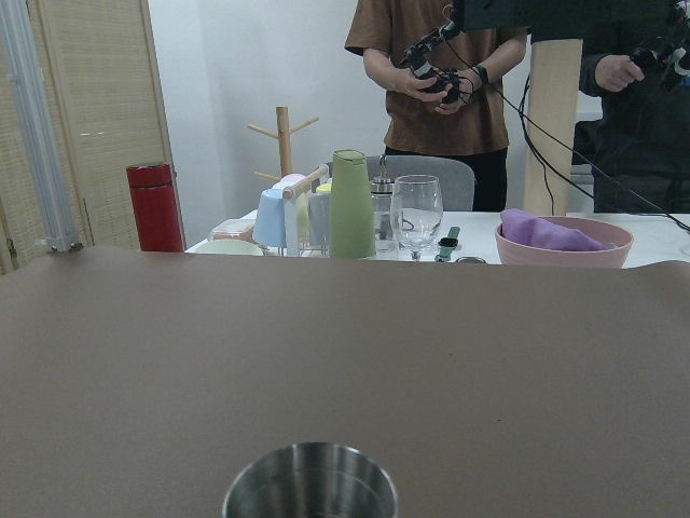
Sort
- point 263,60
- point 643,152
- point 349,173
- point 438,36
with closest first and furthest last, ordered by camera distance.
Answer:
1. point 349,173
2. point 438,36
3. point 643,152
4. point 263,60

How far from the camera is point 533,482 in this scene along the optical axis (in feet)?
0.960

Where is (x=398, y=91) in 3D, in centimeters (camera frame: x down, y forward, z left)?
(-52.0, 152.9, -16.1)

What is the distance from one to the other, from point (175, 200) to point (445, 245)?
1.752 ft

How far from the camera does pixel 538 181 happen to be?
114.6 cm

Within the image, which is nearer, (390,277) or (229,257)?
(390,277)

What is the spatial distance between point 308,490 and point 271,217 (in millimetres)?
683

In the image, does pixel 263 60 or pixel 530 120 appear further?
pixel 263 60

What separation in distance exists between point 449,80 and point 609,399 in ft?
4.028

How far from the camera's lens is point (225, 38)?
2457mm

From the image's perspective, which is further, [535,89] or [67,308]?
[535,89]

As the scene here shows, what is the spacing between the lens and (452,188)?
1319mm

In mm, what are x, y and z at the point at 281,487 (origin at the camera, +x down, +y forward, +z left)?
(72, 159, 20)

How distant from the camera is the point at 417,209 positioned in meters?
0.691

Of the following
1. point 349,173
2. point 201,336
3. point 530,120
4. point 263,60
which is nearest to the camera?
point 201,336

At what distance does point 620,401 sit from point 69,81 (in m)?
1.641

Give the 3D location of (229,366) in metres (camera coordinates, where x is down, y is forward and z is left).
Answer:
(0.089, 0.430, 0.100)

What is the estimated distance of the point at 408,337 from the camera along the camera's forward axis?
46.5cm

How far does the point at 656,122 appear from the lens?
4.438 feet

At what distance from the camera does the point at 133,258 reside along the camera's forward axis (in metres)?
0.717

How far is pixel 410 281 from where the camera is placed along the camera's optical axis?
593mm

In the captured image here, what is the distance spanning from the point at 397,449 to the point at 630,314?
0.990ft

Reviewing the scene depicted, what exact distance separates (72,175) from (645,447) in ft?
5.301
